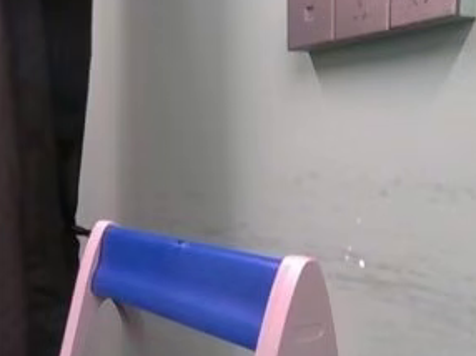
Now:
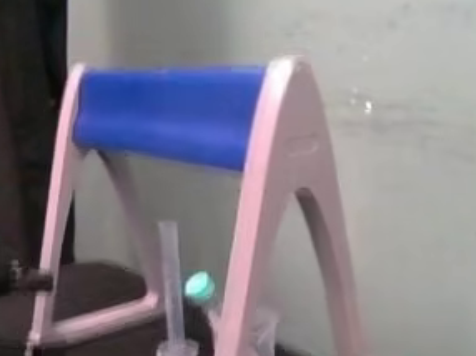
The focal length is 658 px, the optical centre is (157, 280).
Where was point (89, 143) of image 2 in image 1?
[107, 295]
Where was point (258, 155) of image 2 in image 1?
[270, 342]
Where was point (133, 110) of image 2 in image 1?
[153, 273]
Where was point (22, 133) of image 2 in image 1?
[34, 260]
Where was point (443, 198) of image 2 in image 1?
out of view
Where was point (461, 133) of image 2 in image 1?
[447, 300]
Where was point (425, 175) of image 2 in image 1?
[412, 333]
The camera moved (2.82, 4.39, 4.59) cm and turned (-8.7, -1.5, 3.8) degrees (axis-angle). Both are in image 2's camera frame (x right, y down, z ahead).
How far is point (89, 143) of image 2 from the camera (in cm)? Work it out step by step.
In image 1: (107, 295)
Lens distortion: small
With the camera's turn undone = (107, 295) rotated by (8.7, 1.5, -3.8) degrees = (122, 197)
Shift in y = 197 - 143 = 54 px
Pixels from centre = 197 - 280 = -83 px
Depth = (focal length * move down - pixels from centre * move ahead) / shift = (658 * 4.39 - (-83) * 4.59) / 54 = (2888.62 - (-380.97)) / 54 = 3269.59 / 54 = 60.5 cm
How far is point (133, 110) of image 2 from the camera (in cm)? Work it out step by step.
In image 1: (153, 273)
Lens distortion: small
With the camera's turn undone = (153, 273) rotated by (8.7, 1.5, -3.8) degrees = (167, 172)
Shift in y = 172 - 110 = 62 px
Pixels from centre = 172 - 280 = -108 px
Depth = (focal length * move down - pixels from centre * move ahead) / shift = (658 * 4.39 - (-108) * 4.59) / 62 = (2888.62 - (-495.72)) / 62 = 3384.34 / 62 = 54.6 cm
